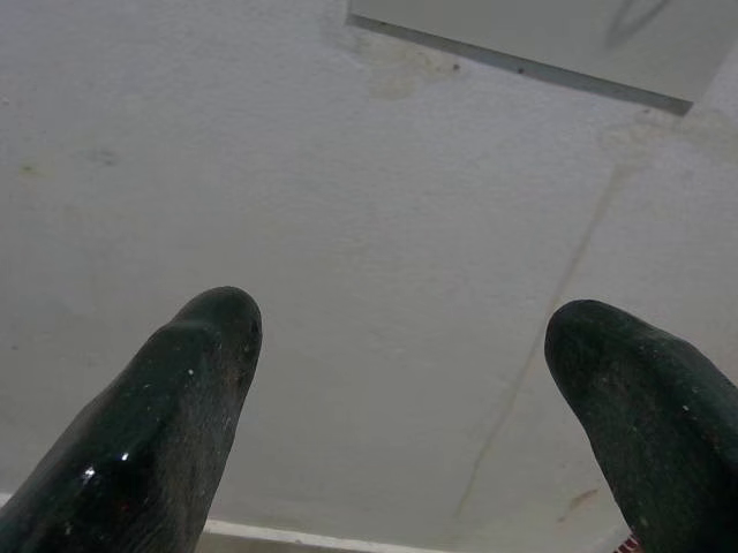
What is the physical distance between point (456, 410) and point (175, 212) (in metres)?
0.39

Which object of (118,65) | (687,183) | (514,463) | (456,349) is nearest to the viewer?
(118,65)

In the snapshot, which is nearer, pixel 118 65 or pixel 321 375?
pixel 118 65

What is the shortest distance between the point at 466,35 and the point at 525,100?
7.5cm

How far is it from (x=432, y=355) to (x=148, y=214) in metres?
0.33

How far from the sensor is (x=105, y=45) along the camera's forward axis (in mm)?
367

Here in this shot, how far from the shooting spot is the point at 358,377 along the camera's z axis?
1.807 ft

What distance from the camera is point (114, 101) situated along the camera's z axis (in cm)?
39.0

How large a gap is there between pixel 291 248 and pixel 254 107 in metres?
0.14

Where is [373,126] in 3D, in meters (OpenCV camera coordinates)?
(0.000, -0.127, 0.402)

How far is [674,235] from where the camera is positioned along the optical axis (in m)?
0.46

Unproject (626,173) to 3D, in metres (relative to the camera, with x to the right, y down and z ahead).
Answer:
(0.233, -0.093, 0.428)

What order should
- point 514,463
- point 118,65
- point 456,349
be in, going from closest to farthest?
point 118,65 → point 456,349 → point 514,463

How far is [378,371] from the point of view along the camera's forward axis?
0.55 m

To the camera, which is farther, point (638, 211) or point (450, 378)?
point (450, 378)

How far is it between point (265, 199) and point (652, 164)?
0.35 meters

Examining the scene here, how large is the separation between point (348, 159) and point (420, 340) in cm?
21.9

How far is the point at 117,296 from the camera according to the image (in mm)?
492

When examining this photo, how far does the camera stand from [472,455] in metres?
0.63

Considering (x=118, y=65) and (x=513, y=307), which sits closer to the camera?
(x=118, y=65)

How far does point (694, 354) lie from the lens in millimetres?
73

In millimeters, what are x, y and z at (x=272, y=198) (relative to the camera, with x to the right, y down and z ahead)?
(-93, -71, 436)

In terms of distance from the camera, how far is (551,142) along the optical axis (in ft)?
1.35
